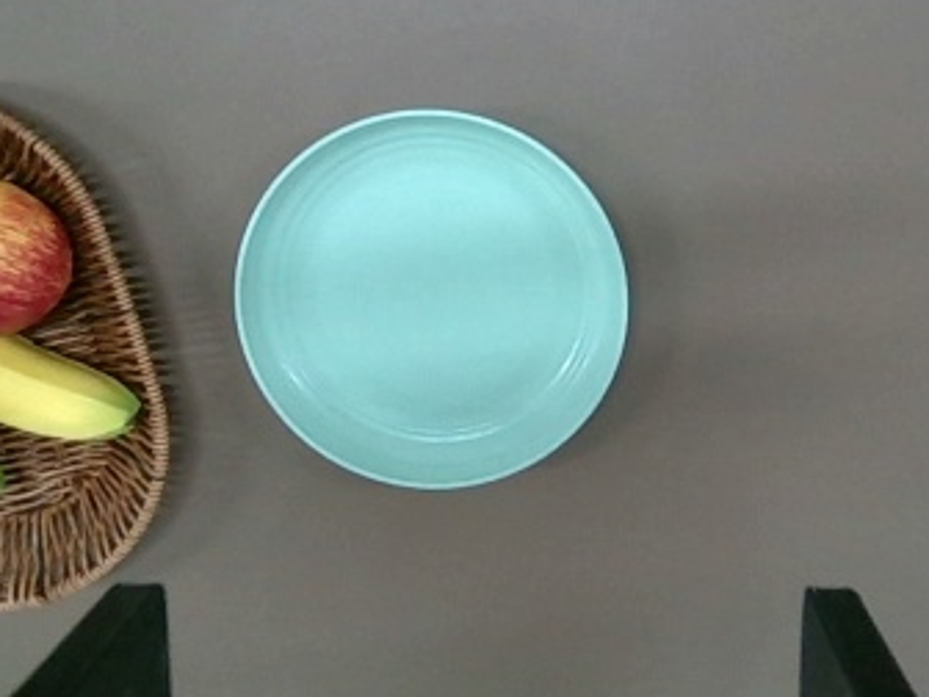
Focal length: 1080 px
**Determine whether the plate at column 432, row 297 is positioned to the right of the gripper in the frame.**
Nope.

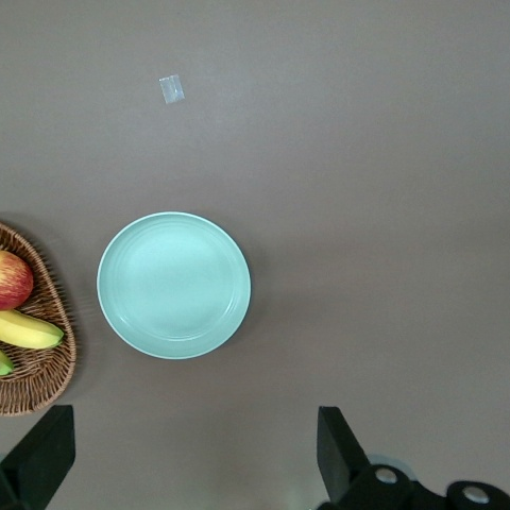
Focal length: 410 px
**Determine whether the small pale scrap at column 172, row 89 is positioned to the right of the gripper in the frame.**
Nope.

